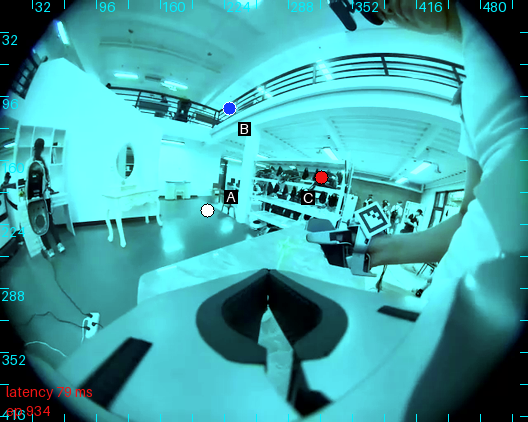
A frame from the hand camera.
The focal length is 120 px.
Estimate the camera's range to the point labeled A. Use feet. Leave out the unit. 12.0
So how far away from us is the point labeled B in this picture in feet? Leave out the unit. 11.6
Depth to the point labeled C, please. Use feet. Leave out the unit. 5.7
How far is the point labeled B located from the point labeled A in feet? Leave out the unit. 11.8
